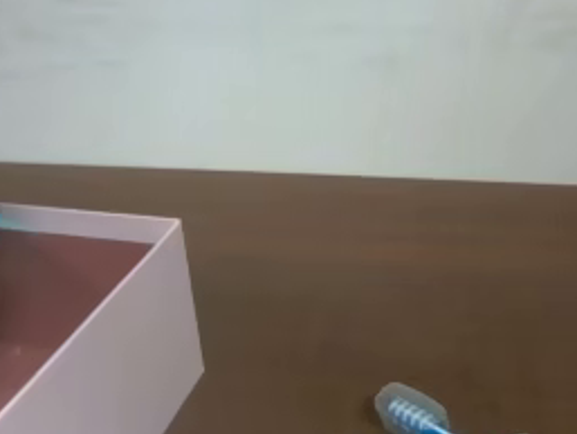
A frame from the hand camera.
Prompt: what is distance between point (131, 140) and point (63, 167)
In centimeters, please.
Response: 7.1

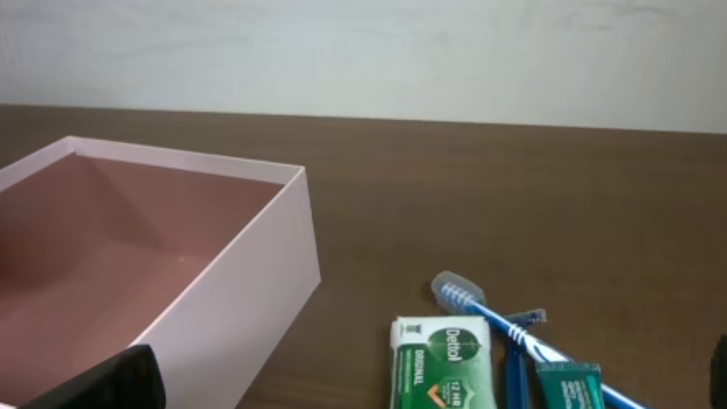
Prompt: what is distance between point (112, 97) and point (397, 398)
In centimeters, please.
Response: 60.9

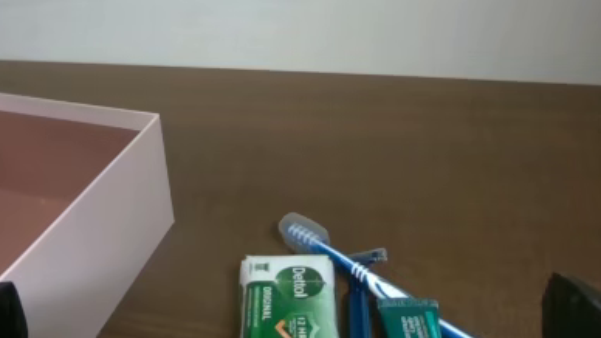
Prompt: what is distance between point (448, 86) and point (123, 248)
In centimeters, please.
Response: 42.9

